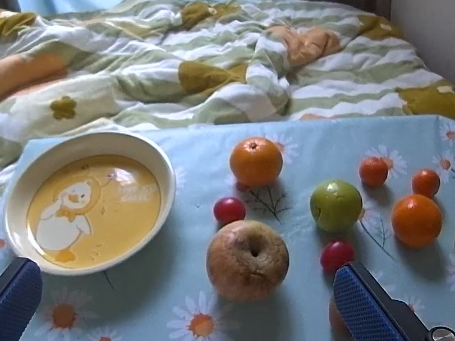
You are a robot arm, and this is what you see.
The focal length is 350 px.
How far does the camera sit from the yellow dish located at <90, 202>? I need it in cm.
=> Roughly 38.8 centimeters from the viewpoint.
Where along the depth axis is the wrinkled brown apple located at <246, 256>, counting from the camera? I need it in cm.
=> About 26.7 centimeters from the camera.
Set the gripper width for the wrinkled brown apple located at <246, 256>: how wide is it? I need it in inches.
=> About 2.7 inches across.
